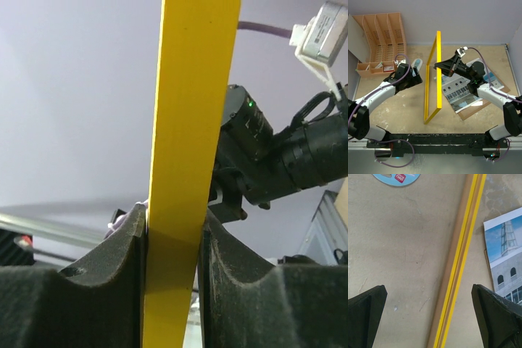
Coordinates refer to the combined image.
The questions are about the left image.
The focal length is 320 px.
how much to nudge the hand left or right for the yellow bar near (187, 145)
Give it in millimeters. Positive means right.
+5
